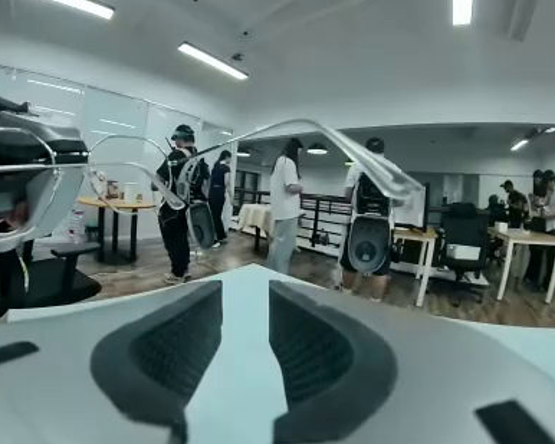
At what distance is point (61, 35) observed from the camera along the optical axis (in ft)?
5.311

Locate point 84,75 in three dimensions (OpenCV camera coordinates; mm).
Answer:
(-3217, -2343, 2224)

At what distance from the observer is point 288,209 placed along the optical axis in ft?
7.980

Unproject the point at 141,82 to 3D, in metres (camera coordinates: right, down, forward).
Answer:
(-2.505, -2.538, 3.003)

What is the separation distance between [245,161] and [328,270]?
3.945 metres

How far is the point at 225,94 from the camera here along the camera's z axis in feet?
14.498

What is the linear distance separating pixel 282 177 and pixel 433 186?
5.688m

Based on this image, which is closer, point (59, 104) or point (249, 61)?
point (59, 104)

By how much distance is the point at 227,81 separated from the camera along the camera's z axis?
432.6cm

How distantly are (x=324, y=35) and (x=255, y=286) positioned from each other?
12.939 feet

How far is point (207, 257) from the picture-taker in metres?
3.160

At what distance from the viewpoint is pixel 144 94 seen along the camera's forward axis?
311.5 centimetres

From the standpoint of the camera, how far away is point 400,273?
2.947 metres

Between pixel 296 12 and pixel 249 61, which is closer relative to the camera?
pixel 296 12

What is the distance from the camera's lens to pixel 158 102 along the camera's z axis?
337.9 cm

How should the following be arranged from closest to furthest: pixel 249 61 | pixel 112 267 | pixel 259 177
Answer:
1. pixel 112 267
2. pixel 249 61
3. pixel 259 177

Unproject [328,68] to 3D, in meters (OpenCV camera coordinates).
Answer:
(1.015, -2.708, 3.304)

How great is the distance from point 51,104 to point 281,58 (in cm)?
433.2

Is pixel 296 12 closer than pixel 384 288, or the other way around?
pixel 384 288

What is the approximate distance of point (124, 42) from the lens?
245.6cm

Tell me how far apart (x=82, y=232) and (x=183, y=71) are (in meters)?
3.674

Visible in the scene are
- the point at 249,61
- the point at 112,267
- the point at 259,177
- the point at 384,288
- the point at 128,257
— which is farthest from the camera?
the point at 259,177

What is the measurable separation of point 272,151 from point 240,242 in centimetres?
303.5
